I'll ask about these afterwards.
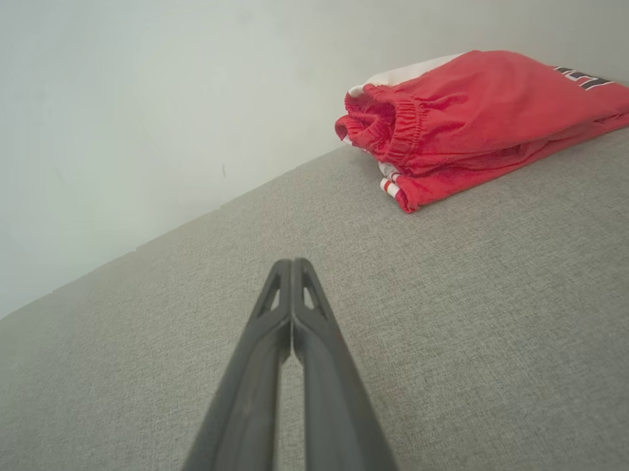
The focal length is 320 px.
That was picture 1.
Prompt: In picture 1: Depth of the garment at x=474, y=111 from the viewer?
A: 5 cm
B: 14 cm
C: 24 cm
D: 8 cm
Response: C

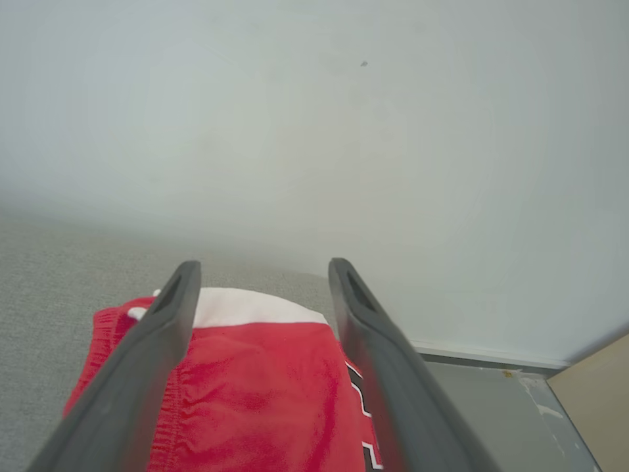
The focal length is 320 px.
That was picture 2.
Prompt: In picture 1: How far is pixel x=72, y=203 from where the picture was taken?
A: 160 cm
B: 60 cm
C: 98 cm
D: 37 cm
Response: B

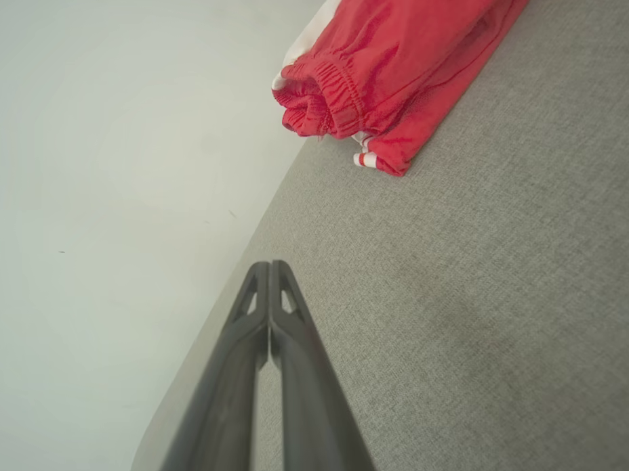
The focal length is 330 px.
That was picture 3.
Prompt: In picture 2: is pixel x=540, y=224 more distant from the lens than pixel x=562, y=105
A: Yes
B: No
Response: A

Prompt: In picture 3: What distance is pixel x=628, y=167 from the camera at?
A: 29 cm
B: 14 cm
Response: B

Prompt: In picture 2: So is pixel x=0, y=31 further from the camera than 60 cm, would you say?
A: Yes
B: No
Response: B

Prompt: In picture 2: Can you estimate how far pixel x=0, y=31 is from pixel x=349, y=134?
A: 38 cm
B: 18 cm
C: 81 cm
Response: A

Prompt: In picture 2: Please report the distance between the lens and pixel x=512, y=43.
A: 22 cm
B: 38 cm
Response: B

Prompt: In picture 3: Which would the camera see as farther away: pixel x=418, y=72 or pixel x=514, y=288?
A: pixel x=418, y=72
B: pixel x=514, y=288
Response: A

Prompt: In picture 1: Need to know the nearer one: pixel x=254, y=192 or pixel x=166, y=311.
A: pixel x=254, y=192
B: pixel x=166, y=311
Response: B

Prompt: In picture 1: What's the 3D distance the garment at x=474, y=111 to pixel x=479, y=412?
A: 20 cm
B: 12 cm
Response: A

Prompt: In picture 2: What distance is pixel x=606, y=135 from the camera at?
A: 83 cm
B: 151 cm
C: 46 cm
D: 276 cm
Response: C

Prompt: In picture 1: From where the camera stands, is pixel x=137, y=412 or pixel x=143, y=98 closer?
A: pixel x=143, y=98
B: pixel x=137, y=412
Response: B

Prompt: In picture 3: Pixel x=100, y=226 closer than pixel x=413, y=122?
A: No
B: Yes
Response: A

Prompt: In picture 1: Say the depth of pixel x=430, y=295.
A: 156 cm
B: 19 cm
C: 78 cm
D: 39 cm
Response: B

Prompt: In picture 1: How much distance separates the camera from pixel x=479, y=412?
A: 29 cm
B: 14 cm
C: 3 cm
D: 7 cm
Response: B

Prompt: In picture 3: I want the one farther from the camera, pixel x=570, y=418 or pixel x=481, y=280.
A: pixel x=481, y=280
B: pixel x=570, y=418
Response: A

